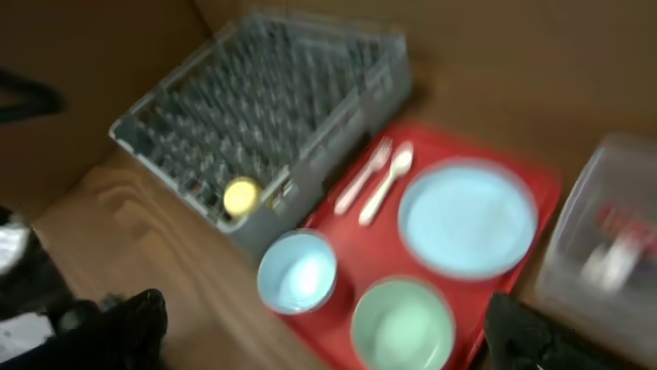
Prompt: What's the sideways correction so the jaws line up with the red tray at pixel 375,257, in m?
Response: 0.073 meters right.

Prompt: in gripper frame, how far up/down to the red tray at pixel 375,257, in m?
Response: 0.240 meters down.

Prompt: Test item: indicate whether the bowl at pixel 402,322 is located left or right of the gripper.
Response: Right.

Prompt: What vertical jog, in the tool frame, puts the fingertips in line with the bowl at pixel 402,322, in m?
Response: 0.277 meters down.

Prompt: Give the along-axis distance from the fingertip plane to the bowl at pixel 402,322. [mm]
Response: Approximately 253 millimeters.

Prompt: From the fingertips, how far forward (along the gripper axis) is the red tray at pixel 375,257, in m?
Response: Approximately 0.343 meters.

